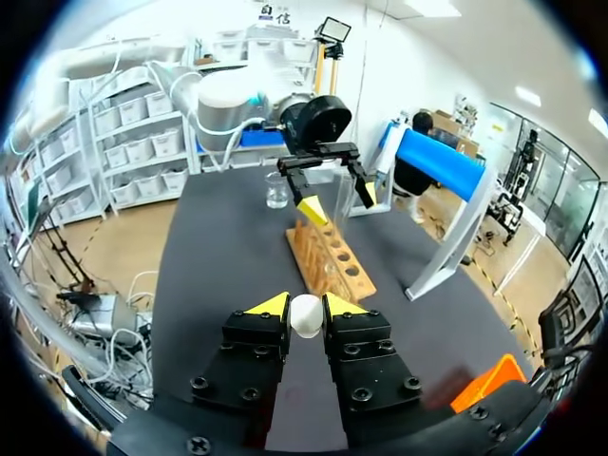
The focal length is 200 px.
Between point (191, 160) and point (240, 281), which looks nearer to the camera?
point (240, 281)

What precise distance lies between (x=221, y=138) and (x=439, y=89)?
4.00 m

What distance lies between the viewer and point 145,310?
87.8 cm

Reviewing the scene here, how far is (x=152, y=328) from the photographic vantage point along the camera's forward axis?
0.764 feet

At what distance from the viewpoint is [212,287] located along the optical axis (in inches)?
13.01

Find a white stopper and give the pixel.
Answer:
[305, 316]

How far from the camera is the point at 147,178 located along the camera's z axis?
5.086 feet

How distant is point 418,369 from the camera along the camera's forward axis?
220 mm

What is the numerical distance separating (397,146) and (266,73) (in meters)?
0.30

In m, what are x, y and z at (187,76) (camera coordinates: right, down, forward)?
(-0.291, -0.351, 0.322)

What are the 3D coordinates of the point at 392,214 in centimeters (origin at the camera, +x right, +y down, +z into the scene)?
(25.9, -2.3, 57.5)

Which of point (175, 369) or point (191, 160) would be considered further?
point (191, 160)

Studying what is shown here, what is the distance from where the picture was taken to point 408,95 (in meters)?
2.43

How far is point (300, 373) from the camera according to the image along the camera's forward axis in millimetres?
226

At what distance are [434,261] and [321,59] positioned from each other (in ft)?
6.13

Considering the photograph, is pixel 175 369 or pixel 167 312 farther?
pixel 167 312

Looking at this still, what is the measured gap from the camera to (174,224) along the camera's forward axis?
45.5 centimetres

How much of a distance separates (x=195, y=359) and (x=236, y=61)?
1.96 meters
